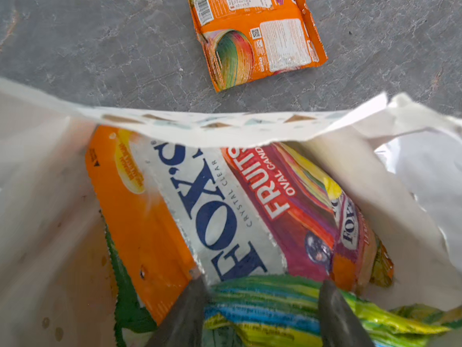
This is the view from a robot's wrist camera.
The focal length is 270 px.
In this image, how far are the gripper's fingertips from the yellow-green packet at (275, 328)? I need it in centimeters. Roughly is fine.
Answer: 1
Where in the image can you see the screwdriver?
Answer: screwdriver not found
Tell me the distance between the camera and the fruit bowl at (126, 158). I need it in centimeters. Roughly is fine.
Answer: no fruit bowl in this image
Give a pixel on the pink packet, and its distance along the optical axis in centimeters.
Answer: (296, 221), 12 cm
